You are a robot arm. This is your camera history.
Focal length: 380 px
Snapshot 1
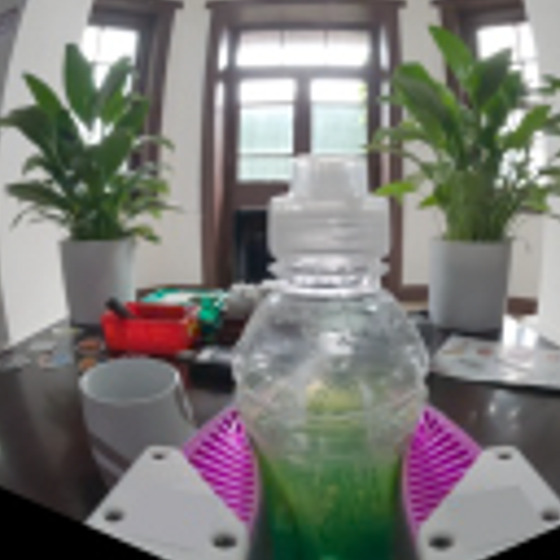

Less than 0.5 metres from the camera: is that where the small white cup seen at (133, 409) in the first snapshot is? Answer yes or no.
yes
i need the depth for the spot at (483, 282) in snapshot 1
0.57 metres.
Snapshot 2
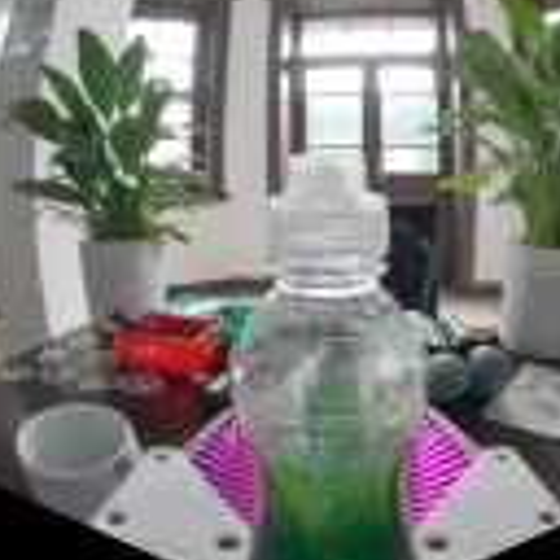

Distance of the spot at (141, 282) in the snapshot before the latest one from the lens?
Approximately 3.80 metres.
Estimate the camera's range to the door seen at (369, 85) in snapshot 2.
That's 3.30 metres.
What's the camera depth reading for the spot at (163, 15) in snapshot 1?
Close to 3.02 metres.
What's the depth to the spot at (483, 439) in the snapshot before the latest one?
I'd say 0.30 metres.
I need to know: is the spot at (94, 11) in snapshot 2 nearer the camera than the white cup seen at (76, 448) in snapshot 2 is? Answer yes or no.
no
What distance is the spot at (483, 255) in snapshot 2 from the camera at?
Approximately 3.18 metres.
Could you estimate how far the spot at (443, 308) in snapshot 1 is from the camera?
The spot at (443, 308) in snapshot 1 sits about 0.62 metres away.
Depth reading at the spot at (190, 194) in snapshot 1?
I'd say 3.58 metres.
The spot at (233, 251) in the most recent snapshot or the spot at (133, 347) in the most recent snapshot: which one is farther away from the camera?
The spot at (233, 251) in the most recent snapshot is more distant.
